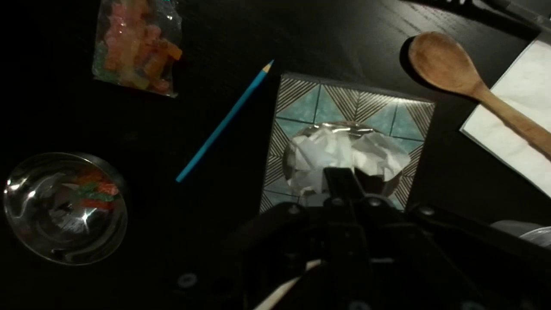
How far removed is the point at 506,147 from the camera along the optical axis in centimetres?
35.4

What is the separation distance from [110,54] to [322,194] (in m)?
0.277

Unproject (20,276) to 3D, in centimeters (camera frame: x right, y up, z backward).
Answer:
(-32.1, -15.4, -40.2)

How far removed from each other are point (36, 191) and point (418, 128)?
14.19 inches

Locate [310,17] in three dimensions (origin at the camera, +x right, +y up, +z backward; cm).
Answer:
(3.5, 14.2, -32.5)

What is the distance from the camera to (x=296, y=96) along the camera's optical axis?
219 mm

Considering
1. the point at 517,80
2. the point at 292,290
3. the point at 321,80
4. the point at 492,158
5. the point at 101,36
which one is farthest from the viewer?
the point at 492,158

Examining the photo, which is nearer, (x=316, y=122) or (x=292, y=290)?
(x=292, y=290)

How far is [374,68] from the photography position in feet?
1.108

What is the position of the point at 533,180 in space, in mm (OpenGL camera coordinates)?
(298, -29, -364)

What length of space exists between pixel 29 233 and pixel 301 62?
33.1cm

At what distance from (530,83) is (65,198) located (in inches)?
20.24

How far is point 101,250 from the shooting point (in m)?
0.338

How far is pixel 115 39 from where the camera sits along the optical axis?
0.313 m

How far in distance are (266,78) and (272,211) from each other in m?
0.244

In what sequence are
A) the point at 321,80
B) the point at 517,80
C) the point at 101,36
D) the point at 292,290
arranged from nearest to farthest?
1. the point at 292,290
2. the point at 321,80
3. the point at 101,36
4. the point at 517,80

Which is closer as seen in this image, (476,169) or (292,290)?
(292,290)

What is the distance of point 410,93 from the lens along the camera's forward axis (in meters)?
0.344

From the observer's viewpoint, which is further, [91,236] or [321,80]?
[91,236]

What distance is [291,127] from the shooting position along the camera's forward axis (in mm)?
226

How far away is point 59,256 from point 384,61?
1.309ft

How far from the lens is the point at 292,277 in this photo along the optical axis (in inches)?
4.59

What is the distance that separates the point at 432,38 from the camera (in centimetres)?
32.2
